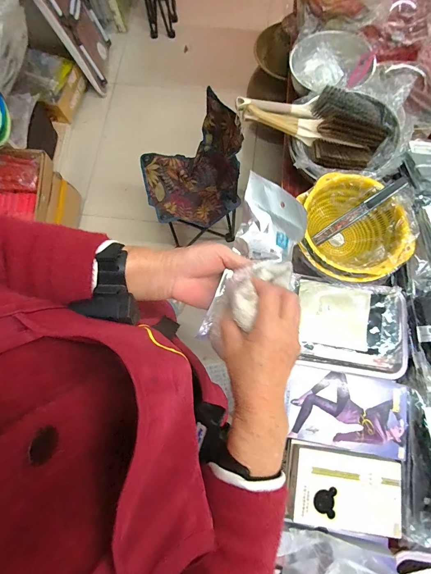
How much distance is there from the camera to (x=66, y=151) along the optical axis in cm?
152.3

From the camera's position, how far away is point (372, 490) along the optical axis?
60.1 cm

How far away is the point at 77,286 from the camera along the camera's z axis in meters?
0.31

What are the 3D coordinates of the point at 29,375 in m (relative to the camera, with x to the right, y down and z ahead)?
(-0.111, 0.053, 0.176)

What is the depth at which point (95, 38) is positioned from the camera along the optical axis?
1.53 m

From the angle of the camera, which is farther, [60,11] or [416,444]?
[60,11]

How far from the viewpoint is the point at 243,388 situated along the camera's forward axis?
28.6cm

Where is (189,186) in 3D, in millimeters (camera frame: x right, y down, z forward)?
(-105, -405, 1183)

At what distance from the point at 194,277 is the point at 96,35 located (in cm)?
185.4

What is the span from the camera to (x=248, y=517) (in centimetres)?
25.5

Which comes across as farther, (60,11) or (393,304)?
(60,11)

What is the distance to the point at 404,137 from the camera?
31.10 inches

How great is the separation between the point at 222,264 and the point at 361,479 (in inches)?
23.05

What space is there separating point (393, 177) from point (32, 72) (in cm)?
175.1

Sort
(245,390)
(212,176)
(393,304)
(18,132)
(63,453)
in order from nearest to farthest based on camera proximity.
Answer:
(63,453) < (245,390) < (393,304) < (212,176) < (18,132)

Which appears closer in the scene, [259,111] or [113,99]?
[259,111]

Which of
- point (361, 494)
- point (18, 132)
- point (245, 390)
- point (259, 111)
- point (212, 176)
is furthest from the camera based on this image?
point (18, 132)

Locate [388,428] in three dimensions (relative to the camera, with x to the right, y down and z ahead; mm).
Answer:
(368, 301, 624)

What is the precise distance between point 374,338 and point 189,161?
898 millimetres

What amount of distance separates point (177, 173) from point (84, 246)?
0.93m

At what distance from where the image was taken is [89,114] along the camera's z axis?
157.0 cm

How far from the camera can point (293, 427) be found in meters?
0.63

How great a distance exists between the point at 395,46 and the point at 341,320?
963 millimetres
